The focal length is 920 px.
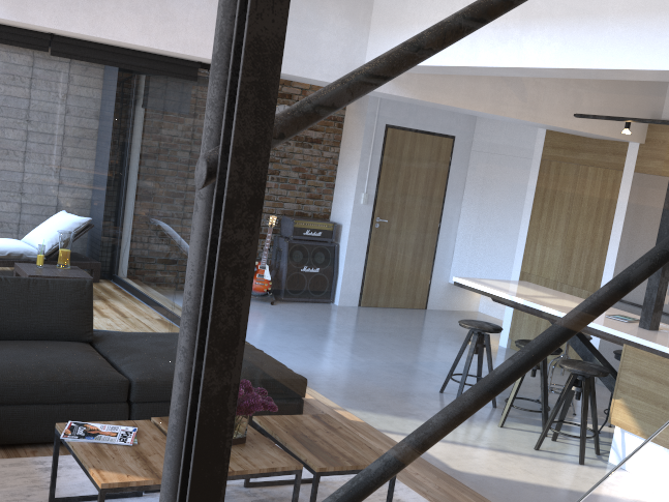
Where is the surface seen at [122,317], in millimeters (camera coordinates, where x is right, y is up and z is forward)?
(-1569, -494, 6848)

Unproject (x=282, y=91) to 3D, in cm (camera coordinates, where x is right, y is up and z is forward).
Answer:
(-3, 11, 62)

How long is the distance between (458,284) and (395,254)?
0.07 m

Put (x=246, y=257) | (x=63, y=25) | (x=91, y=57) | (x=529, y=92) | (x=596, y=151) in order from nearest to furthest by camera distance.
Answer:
1. (x=246, y=257)
2. (x=529, y=92)
3. (x=596, y=151)
4. (x=63, y=25)
5. (x=91, y=57)

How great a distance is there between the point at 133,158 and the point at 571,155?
6187 mm

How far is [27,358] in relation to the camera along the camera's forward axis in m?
4.57

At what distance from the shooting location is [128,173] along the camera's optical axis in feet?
22.0

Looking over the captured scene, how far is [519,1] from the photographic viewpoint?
0.71 meters

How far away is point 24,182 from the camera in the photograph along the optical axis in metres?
6.56

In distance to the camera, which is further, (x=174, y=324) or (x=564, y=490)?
(x=174, y=324)

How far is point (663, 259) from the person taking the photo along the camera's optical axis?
2.76 feet

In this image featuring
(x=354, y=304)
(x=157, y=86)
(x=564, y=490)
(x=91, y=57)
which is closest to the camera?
(x=354, y=304)

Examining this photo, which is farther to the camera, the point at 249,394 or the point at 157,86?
the point at 157,86

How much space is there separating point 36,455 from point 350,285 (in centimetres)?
404

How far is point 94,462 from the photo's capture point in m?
3.43

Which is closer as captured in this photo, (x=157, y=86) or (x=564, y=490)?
(x=564, y=490)

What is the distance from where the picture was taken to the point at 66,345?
498cm

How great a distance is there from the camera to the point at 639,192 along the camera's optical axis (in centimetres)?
81

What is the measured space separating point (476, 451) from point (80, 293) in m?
4.65

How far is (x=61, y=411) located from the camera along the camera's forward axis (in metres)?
4.44

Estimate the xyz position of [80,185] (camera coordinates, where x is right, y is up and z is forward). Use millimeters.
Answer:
(-1807, 458, 6646)

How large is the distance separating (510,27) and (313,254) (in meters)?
0.23

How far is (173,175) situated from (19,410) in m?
2.78
